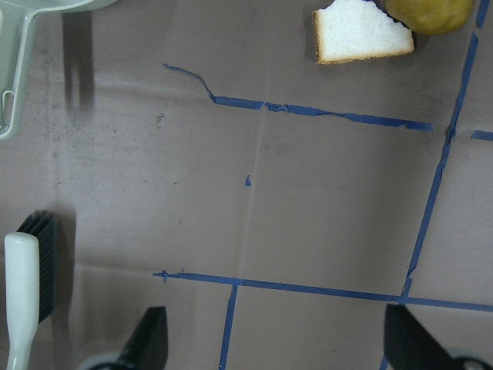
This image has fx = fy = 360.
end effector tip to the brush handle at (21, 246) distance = 37.2 cm.
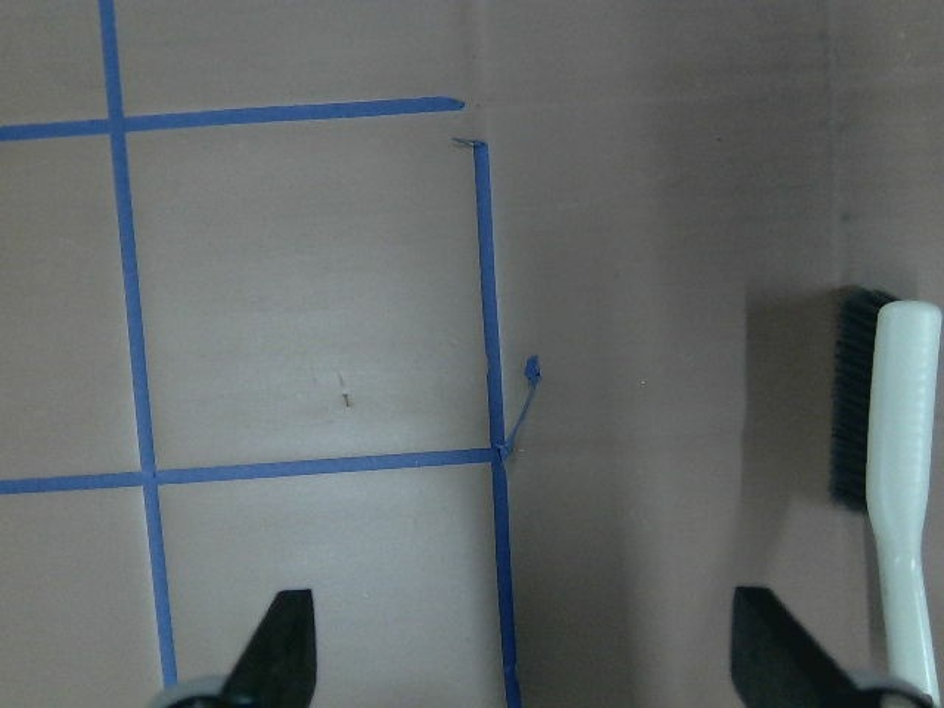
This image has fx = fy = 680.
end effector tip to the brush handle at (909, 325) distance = 36.3 cm.
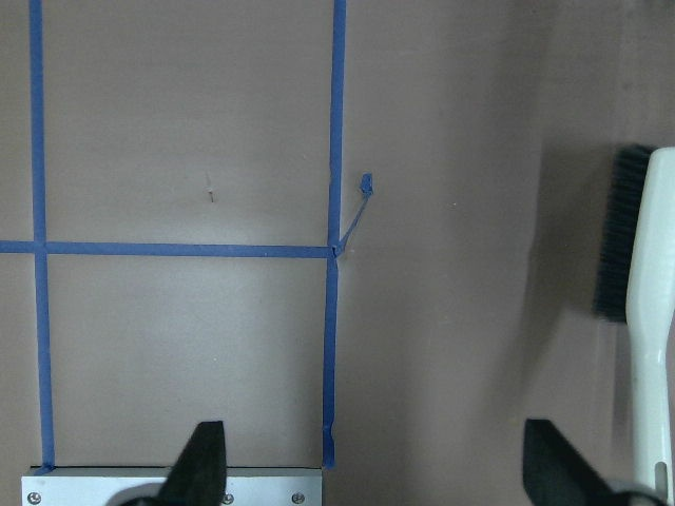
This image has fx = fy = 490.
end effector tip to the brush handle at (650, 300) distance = 30.8 cm.
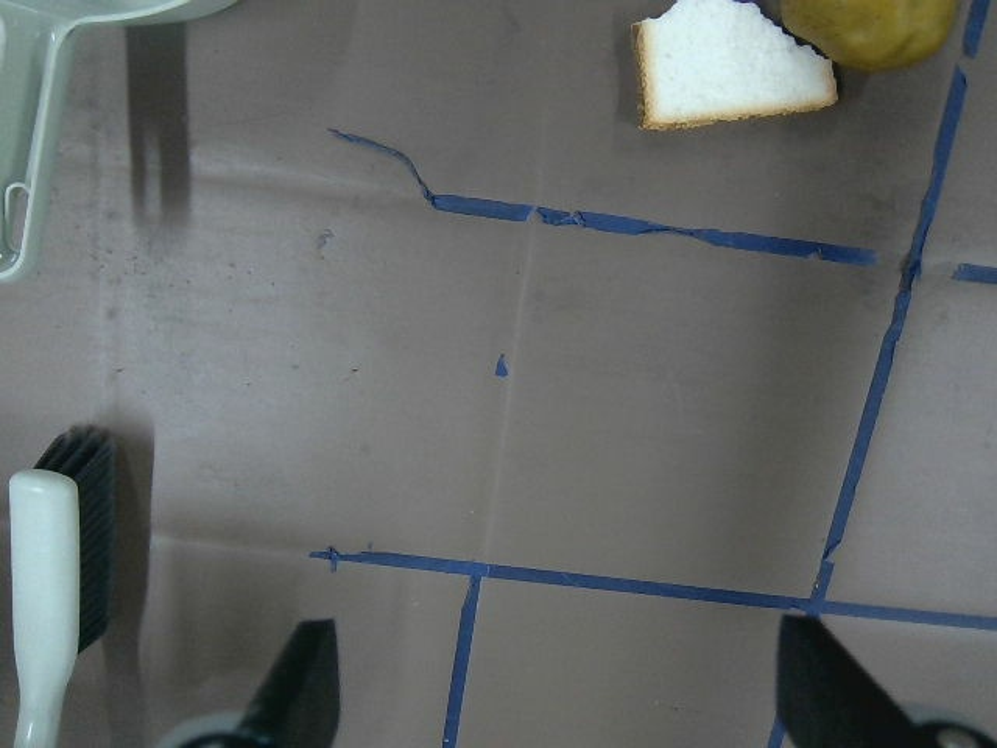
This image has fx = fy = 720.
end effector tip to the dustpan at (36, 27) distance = 38.0 cm.
